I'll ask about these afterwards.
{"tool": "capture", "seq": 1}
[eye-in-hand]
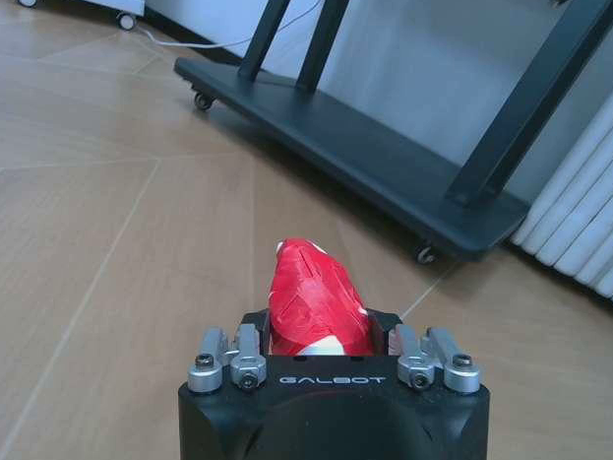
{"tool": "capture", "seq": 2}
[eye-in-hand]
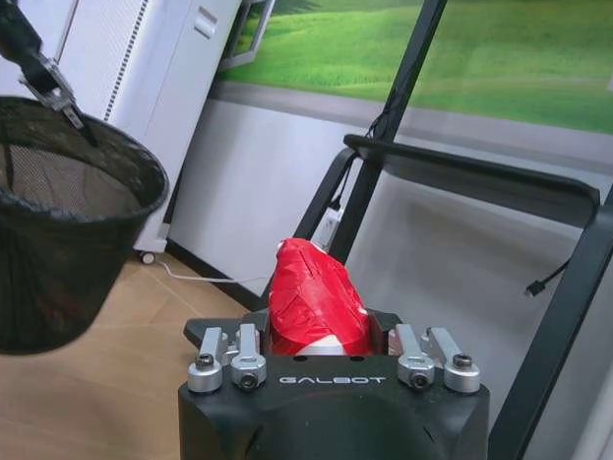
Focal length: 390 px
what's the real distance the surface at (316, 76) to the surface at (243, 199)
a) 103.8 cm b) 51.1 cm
b
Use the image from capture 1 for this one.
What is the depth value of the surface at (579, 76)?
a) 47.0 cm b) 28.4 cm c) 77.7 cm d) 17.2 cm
c
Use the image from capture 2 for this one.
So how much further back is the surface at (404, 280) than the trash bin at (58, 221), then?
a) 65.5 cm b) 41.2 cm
a
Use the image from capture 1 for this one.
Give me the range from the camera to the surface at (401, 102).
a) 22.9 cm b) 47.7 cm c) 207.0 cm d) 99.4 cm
d
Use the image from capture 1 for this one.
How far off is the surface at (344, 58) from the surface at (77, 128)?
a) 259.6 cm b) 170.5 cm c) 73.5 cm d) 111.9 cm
c
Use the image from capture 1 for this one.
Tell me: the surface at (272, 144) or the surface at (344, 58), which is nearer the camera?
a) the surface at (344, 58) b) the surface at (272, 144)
b
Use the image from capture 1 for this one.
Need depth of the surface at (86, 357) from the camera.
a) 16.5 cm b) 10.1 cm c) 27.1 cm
c
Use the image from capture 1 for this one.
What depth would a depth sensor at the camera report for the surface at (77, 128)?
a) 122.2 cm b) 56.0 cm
b
